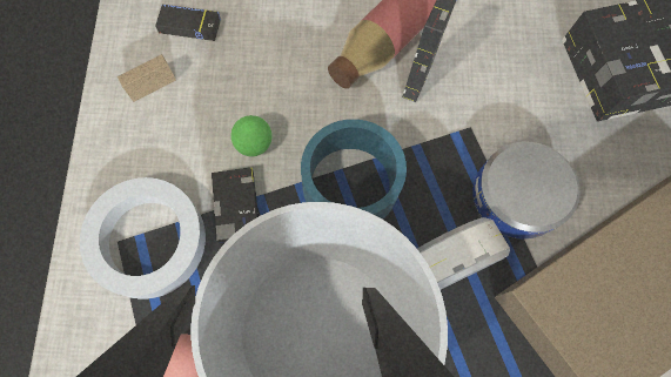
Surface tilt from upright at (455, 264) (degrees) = 71
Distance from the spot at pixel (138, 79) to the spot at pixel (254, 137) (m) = 0.137
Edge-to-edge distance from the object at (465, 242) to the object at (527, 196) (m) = 0.016
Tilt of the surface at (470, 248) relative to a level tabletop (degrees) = 3
